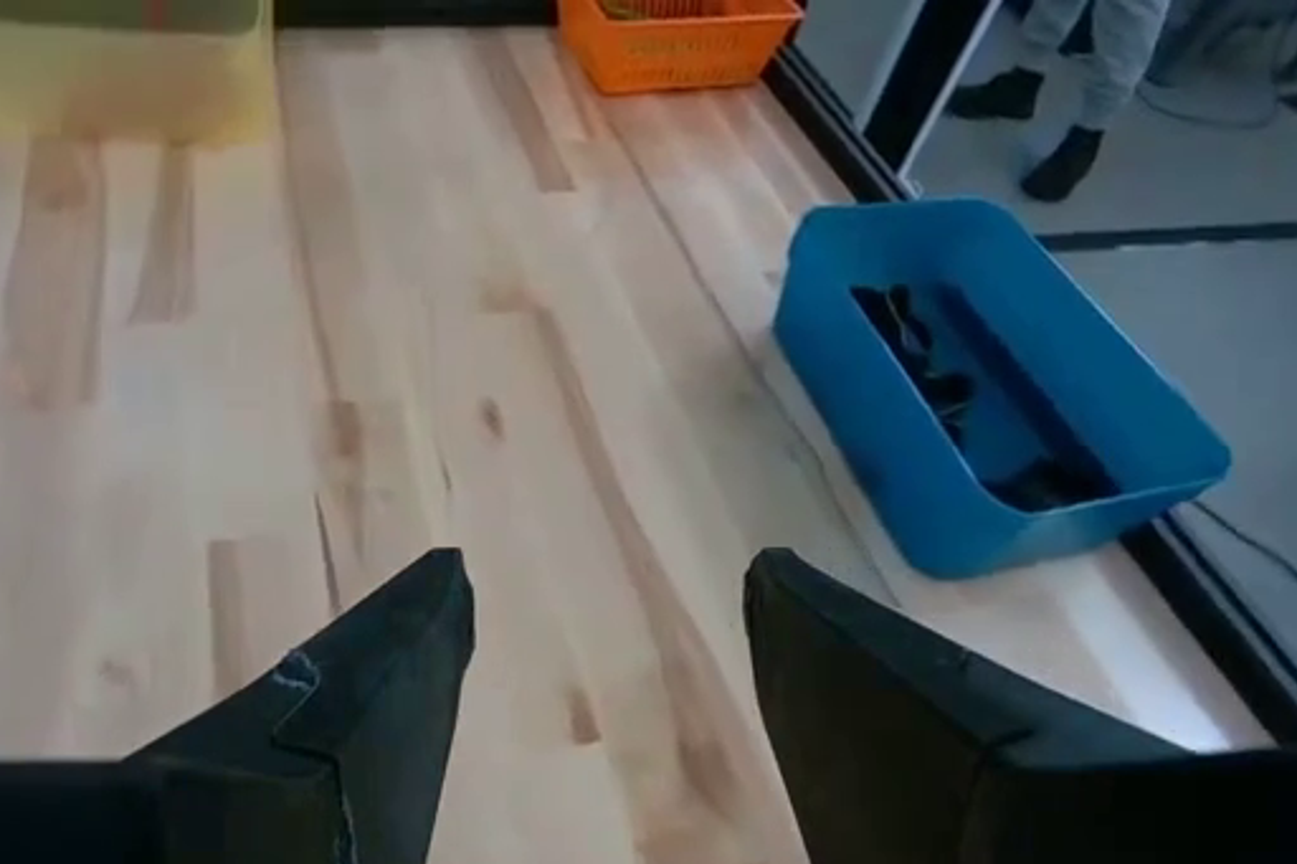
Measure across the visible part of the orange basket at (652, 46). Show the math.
True size ~ 14.4 cm
Edge pixels: (571, 46), (776, 46)
Apparent size = 776 - 571 = 205 px
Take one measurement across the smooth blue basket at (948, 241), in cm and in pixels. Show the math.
True size ~ 14.1 cm
Edge pixels: (842, 447), (1094, 301)
Apparent size = sqrt((1094 - 842)**2 + (447 - 301)**2) = 291 px
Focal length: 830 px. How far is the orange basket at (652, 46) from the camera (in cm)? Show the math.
Depth = focal length * true size / apparent size = 830 * 14.4 / 205 = 58.3 cm
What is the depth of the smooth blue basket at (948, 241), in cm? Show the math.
Depth = focal length * true size / apparent size = 830 * 14.1 / 291 = 40.2 cm
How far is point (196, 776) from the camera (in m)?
0.038
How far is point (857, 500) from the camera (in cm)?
38.2
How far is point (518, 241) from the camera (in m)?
0.464
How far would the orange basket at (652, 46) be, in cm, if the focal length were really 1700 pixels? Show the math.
Depth = focal length * true size / apparent size = 1700 * 14.4 / 205 = 119.4 cm
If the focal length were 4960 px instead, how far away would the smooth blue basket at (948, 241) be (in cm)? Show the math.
Depth = focal length * true size / apparent size = 4960 * 14.1 / 291 = 240.3 cm
